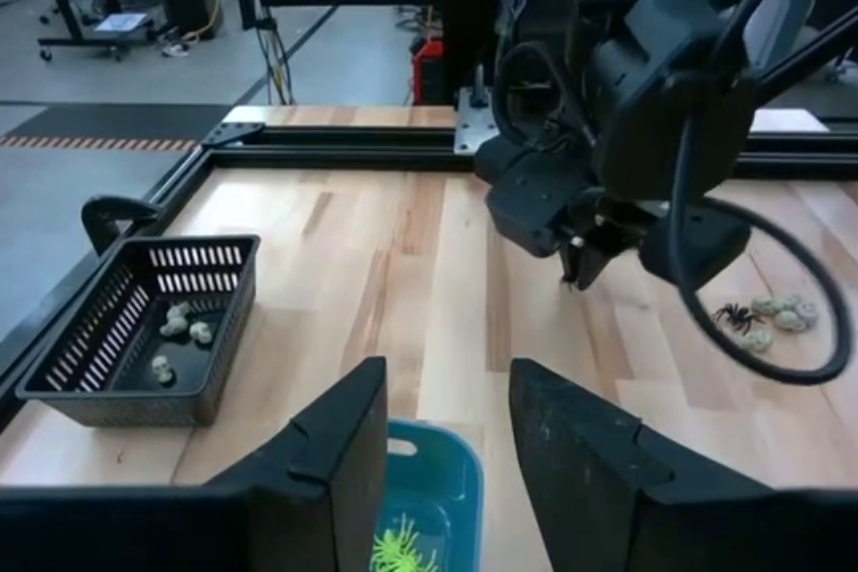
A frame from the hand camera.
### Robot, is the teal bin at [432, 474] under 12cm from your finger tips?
Nope

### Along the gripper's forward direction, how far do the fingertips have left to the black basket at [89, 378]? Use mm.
Approx. 204mm

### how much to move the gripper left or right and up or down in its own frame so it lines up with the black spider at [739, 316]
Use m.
Right 0.239m, down 0.093m

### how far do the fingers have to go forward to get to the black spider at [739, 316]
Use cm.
Approx. 25.5cm

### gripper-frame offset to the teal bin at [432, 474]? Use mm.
Right 5mm, down 128mm, forward 125mm

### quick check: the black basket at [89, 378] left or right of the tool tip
Left

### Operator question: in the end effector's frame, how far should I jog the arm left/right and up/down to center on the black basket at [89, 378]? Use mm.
Left 221mm, down 117mm

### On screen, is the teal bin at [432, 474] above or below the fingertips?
Below

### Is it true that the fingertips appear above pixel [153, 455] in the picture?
Yep

